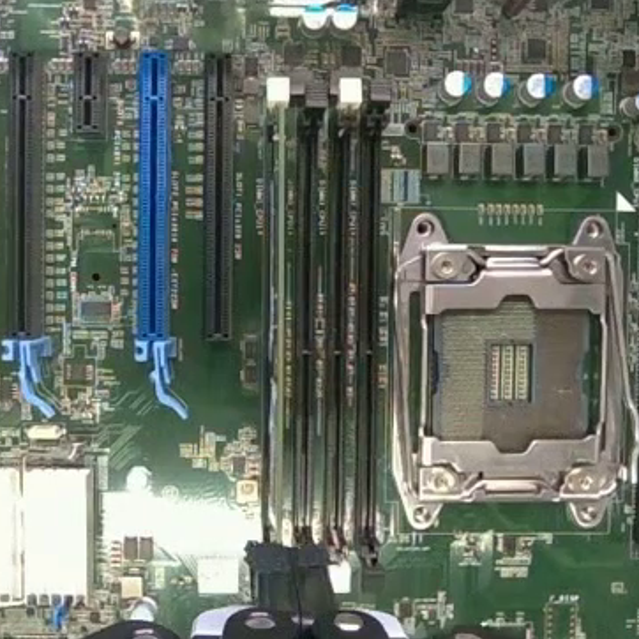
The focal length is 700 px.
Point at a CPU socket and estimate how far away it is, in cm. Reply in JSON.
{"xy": [512, 387], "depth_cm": 22.9}
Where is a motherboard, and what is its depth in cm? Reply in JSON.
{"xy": [336, 230], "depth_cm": 22.8}
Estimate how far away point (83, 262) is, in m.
0.23
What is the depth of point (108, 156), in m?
0.23
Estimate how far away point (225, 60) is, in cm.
21.7
